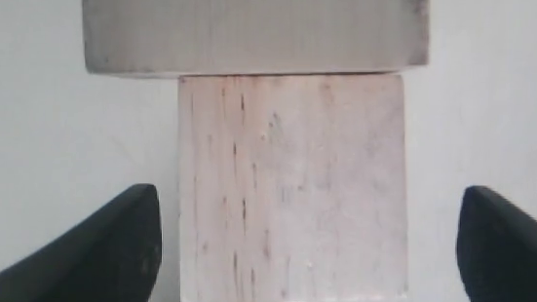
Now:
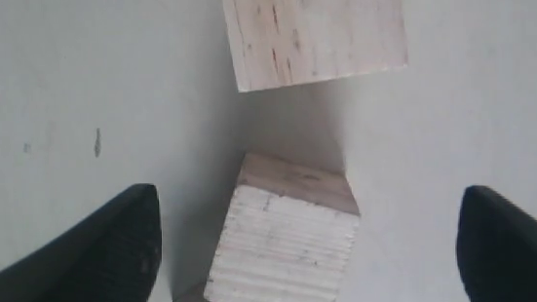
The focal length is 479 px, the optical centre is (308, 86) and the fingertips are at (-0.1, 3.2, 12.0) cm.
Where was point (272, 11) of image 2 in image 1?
[241, 202]
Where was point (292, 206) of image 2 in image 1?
out of view
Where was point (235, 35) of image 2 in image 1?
[188, 229]
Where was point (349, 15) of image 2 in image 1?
[339, 220]
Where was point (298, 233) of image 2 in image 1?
out of view
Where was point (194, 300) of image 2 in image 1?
out of view
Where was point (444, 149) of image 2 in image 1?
out of view
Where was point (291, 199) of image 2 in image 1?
out of view
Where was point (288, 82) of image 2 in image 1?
[249, 301]
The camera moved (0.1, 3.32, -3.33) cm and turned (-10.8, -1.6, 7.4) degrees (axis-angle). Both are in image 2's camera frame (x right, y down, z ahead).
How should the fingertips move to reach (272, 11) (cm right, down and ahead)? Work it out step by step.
Same point in image 1: (241, 202)
Lens distortion: small
Corrected for the turn = (241, 202) rotated by (10.8, 1.6, -7.4) degrees = (266, 116)
Shift in y = 116 - 11 = 105 px
Pixels from centre = 116 - 86 = 30 px
Depth = (focal length * move down - pixels from centre * move ahead) / shift = (479 * 3.32 - 30 * (-3.33)) / 105 = (1590.28 - (-99.9)) / 105 = 1690.18 / 105 = 16.1 cm
Right of the camera = (x - centre x) * depth / focal length = (272 - 308) * 16.1 / 479 = -1.2 cm
Down from the camera = (y - centre y) * depth / focal length = (11 - 86) * 16.1 / 479 = -2.5 cm
Offset = (right, down, depth) - fingertips = (-1.2, -2.5, 16.1) - (-0.1, 3.2, 12.0) = (-1.1, -5.7, 4.1) cm
Is that point where the fingertips would close? no
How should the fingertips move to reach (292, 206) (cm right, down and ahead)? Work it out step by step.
Same point in image 1: out of view, so can't triangulate
Depth by eye ≈ 18.2 cm
Right of the camera = (x - centre x) * depth / focal length = (292 - 308) * 18.2 / 479 = -0.6 cm
Down from the camera = (y - centre y) * depth / focal length = (206 - 86) * 18.2 / 479 = 4.6 cm
Offset = (right, down, depth) - fingertips = (-0.6, 4.6, 18.2) - (-0.1, 3.2, 12.0) = (-0.5, 1.4, 6.2) cm
Is that point where the fingertips would close? no
